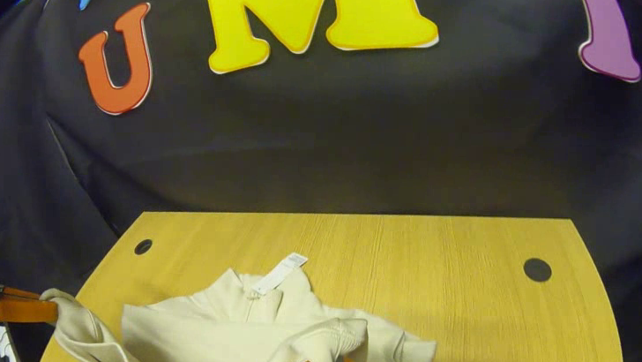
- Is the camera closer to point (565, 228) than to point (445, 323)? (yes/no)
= No.
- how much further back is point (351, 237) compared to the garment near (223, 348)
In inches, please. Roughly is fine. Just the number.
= 8
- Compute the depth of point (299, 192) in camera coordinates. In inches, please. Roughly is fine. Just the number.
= 21
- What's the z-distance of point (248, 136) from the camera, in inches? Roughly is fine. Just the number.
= 19
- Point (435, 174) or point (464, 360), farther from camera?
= point (435, 174)
